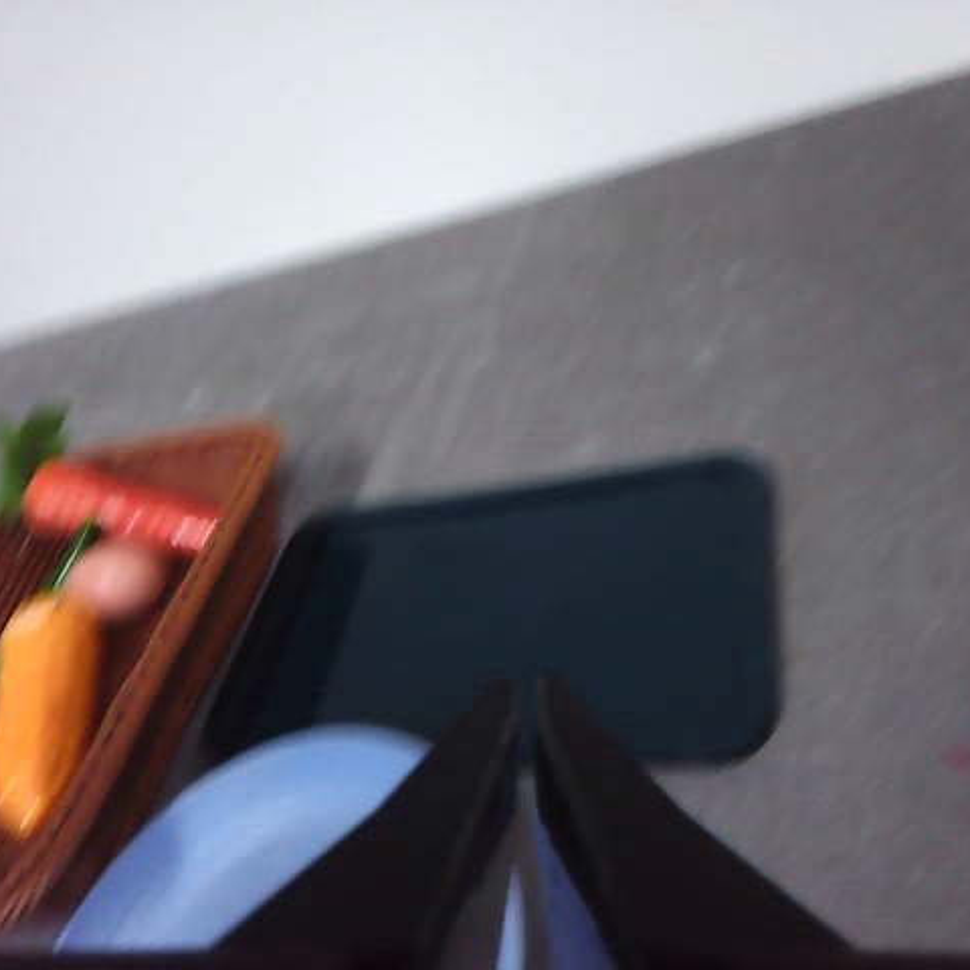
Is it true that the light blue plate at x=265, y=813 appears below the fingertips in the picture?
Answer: Yes
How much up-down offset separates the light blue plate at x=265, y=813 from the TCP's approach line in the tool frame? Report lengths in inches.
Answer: Down: 7.9 inches
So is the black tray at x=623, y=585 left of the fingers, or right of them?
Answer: Right
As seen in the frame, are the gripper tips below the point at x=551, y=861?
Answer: No
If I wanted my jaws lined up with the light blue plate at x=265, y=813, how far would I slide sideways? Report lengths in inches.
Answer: Left: 4.3 inches
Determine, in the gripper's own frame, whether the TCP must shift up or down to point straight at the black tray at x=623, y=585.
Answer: Down
